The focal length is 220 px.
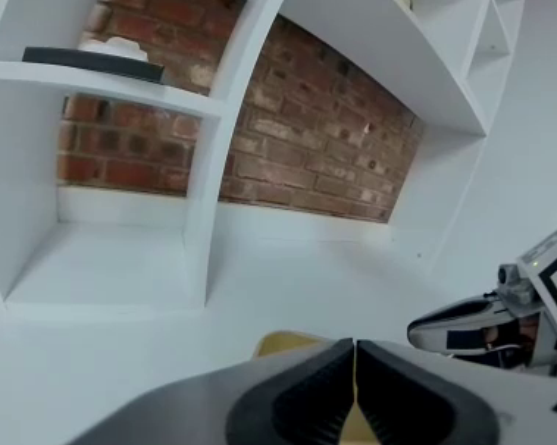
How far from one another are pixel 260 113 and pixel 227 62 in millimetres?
243

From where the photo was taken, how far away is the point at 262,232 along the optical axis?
0.581 meters

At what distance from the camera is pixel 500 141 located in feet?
1.447

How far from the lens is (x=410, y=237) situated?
718 mm

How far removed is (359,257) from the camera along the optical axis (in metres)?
0.617

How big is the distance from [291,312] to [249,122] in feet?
1.467

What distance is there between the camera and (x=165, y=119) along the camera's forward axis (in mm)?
475

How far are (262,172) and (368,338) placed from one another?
1.573 ft

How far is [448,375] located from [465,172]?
2.523ft

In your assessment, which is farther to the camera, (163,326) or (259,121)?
(259,121)

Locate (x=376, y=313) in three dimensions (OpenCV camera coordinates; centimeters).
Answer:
(18.0, 17.8, 37.7)

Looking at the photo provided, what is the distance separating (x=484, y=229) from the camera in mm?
484

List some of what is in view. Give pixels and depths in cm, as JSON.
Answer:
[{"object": "container", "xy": [288, 339], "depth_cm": 24.3}]

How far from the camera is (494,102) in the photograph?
0.443m

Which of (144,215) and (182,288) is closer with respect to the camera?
(182,288)

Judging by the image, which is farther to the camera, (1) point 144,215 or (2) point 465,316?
(1) point 144,215

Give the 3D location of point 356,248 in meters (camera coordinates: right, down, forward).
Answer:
(0.247, 0.086, 0.684)

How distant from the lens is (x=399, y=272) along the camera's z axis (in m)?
0.581
